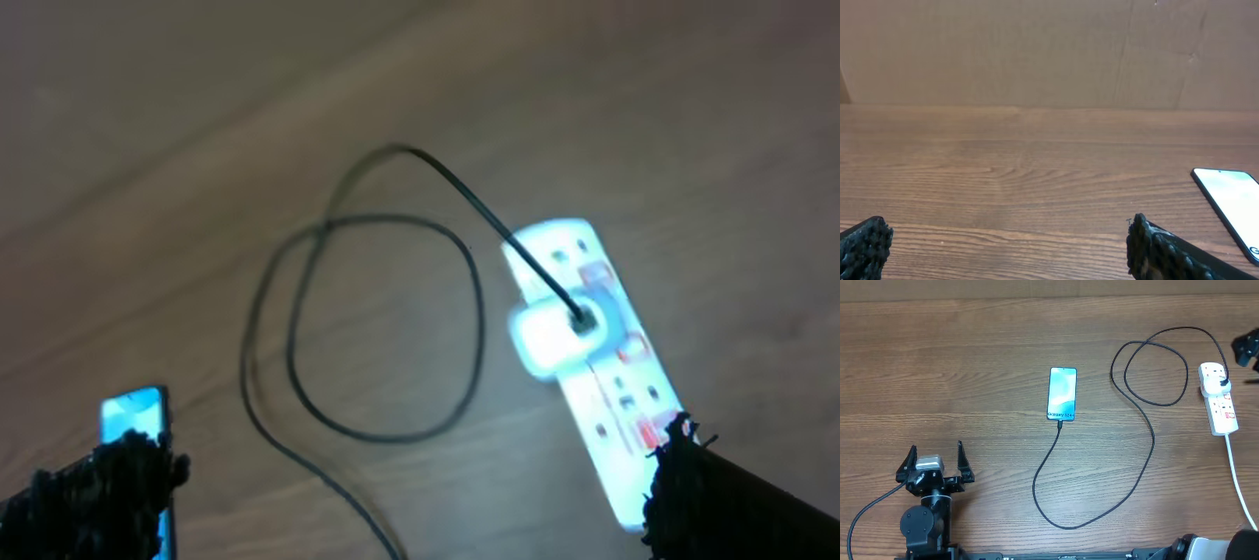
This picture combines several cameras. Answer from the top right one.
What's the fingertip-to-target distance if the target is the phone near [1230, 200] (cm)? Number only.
36.4

